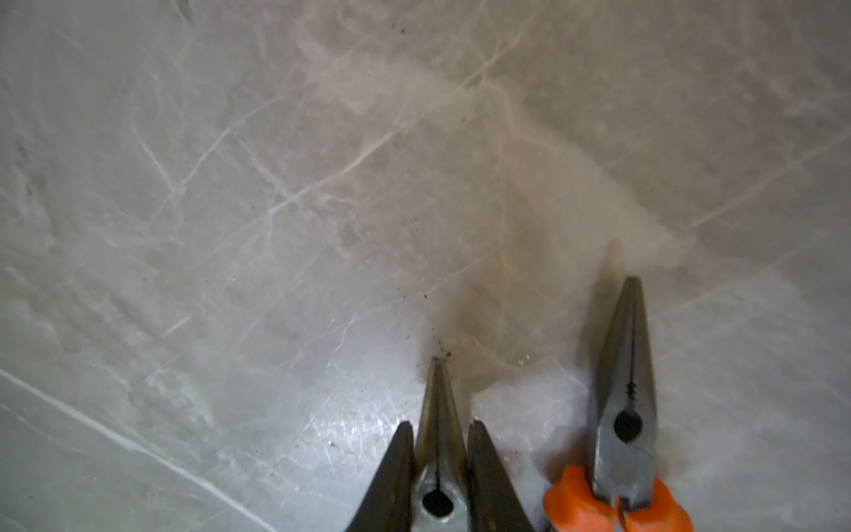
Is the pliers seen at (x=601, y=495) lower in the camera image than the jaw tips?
yes
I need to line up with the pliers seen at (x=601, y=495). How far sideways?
right by 5.4 cm
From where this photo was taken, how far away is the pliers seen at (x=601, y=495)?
9.7 cm
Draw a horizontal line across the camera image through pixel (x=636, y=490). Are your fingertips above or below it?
above
